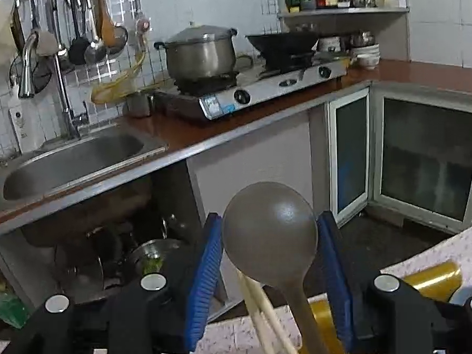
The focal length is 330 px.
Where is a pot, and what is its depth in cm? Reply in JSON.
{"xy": [199, 52], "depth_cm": 102.1}
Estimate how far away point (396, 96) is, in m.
1.305
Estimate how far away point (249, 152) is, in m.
1.067
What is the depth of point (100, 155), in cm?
96.1
